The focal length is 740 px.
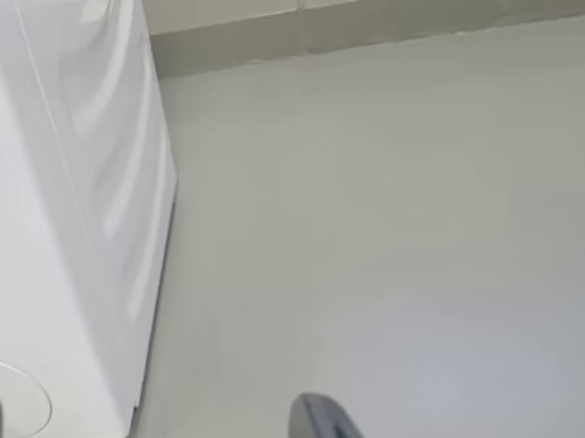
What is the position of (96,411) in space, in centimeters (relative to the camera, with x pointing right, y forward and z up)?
(-14.8, 54.0, -14.8)

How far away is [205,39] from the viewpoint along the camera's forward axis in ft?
3.614

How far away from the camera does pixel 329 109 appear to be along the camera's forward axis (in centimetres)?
99.9

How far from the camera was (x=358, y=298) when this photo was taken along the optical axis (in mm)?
704

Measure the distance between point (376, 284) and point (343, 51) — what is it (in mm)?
511

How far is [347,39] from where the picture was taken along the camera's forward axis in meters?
1.116

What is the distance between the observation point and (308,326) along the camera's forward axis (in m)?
0.674

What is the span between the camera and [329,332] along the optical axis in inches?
26.34

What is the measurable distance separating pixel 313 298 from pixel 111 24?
0.307 meters

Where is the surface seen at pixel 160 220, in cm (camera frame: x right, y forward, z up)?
(-13.4, 75.1, -0.1)

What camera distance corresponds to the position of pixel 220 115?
102.9cm

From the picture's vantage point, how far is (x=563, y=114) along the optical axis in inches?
36.35

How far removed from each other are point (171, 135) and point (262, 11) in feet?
0.767

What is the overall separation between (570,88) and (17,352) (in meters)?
0.732

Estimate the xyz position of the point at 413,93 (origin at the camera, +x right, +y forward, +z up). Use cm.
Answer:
(14.6, 100.8, 15.6)

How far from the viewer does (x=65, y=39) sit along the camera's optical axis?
0.482 meters

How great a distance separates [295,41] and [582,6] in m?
0.374
